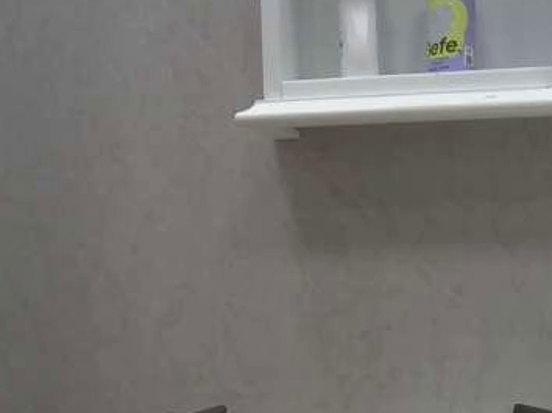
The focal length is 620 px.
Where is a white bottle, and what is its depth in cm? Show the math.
Pixel: (356, 2)
Edge pixels: (338, 2), (375, 0)
Apparent span = √((375 − 338)² + (2 − 0)²) = 37 px
Physical span ≈ 3.4 cm
Depth = focal length × physical span ÷ apparent span = 620 × 3.4 ÷ 37 = 57.0 cm
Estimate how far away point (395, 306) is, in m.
0.665
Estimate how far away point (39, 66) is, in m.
0.668
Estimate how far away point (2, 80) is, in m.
0.675
